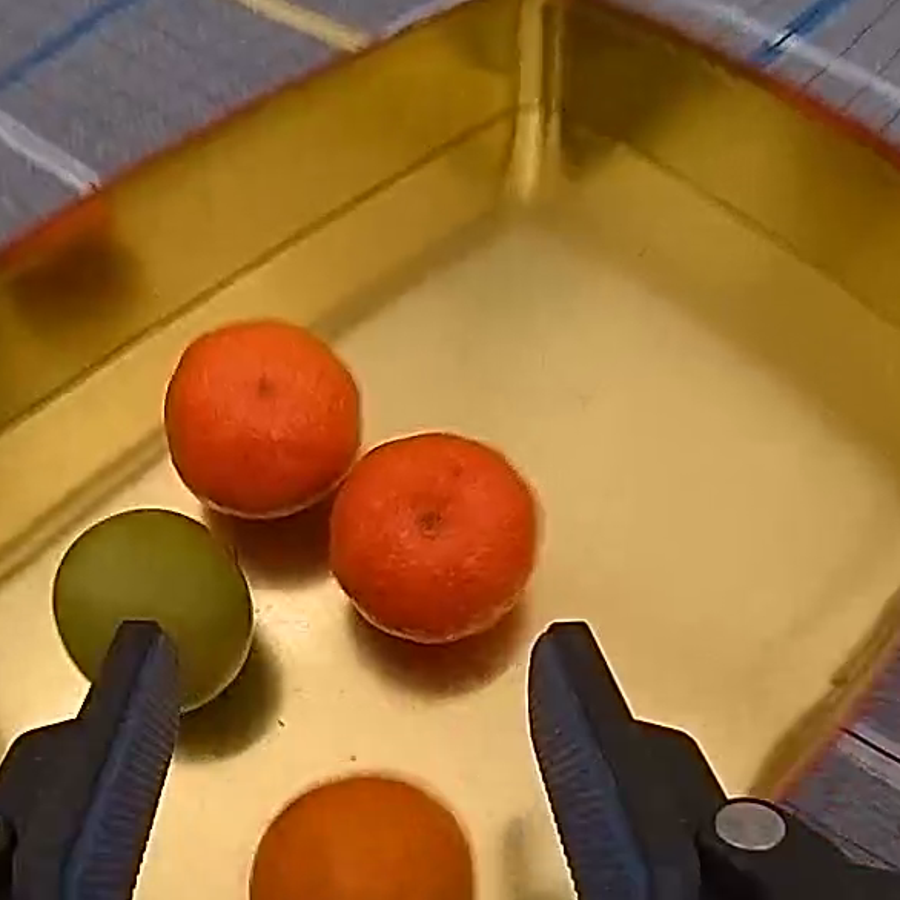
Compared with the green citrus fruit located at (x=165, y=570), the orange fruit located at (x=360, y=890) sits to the right in the photo.
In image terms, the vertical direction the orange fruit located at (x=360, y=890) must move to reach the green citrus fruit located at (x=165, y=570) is up.
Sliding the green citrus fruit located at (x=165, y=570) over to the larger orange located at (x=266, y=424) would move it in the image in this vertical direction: up.
